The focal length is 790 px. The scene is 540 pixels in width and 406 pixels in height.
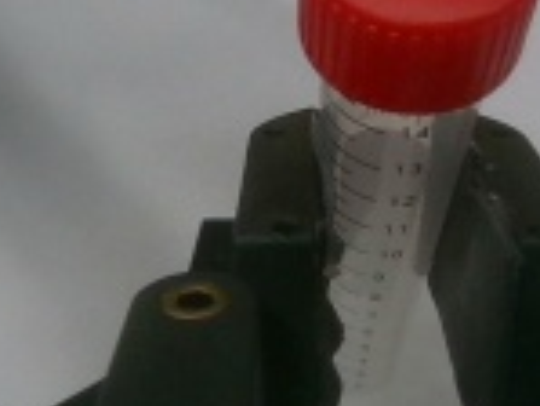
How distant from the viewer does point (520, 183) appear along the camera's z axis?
8.4cm

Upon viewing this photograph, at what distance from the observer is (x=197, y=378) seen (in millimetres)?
63

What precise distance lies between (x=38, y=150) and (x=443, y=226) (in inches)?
7.66

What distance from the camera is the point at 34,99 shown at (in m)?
0.27

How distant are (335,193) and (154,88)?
199mm

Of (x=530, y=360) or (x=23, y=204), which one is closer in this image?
(x=530, y=360)

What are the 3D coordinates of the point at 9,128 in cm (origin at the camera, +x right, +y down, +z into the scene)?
(-8.7, -2.5, 26.5)

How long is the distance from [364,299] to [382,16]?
0.05 m

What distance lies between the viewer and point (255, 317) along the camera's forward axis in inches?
2.74

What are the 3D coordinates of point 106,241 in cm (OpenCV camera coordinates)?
(-4.8, 1.1, 24.0)

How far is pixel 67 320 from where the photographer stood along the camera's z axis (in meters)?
0.23

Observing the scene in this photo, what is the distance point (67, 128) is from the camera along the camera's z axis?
0.27 meters

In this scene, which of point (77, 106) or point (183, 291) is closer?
point (183, 291)

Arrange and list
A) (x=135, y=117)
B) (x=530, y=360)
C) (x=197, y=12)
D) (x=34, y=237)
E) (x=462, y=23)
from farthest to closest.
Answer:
(x=197, y=12)
(x=135, y=117)
(x=34, y=237)
(x=530, y=360)
(x=462, y=23)

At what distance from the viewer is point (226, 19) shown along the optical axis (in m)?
0.29

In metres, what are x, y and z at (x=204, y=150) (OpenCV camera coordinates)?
(-0.021, -0.017, 0.258)

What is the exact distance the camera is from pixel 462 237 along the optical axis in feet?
0.29

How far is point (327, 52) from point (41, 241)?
193 millimetres

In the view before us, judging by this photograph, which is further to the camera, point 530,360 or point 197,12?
point 197,12

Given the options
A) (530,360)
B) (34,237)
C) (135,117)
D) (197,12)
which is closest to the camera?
(530,360)

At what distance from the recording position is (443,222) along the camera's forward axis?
0.09 metres
